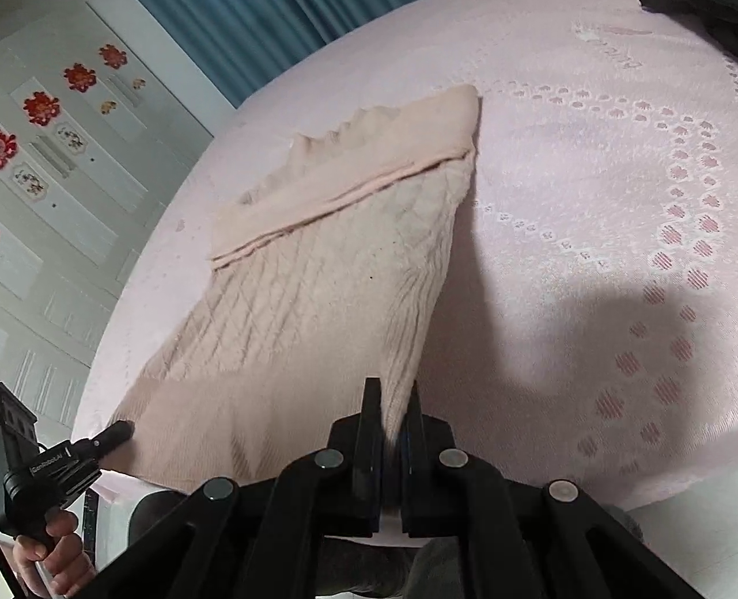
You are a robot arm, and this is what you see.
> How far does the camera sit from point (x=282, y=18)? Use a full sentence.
Seen from the camera, point (x=282, y=18) lies at a depth of 1542 millimetres.
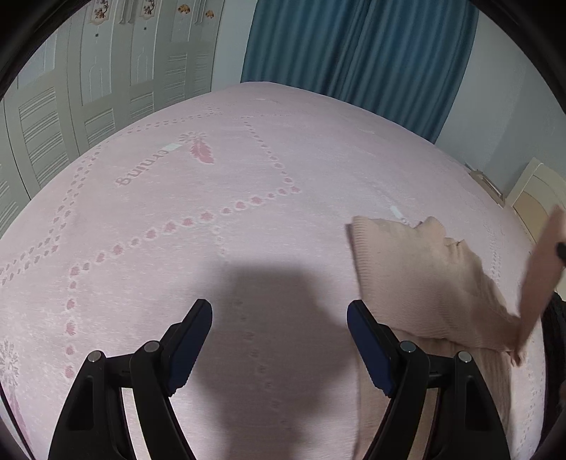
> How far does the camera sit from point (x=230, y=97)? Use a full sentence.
Seen from the camera, point (x=230, y=97) lies at a depth of 666 millimetres.
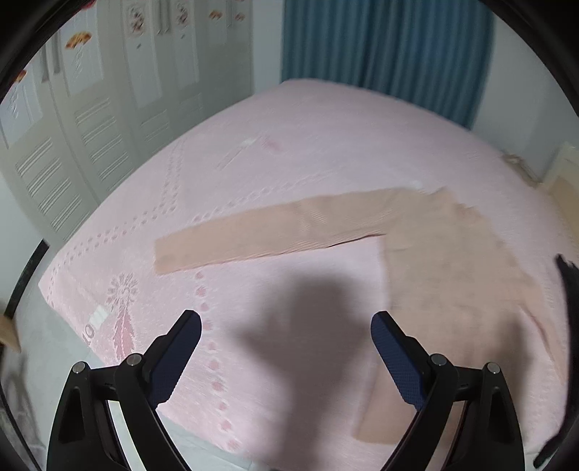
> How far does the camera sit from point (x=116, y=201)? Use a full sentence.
Seen from the camera, point (x=116, y=201) lies at a depth of 390 millimetres.
